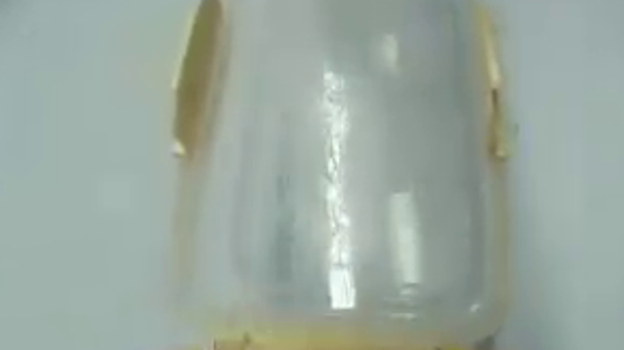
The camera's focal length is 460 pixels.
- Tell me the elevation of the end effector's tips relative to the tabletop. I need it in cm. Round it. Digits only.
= 10
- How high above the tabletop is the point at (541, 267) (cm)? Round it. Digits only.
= 0
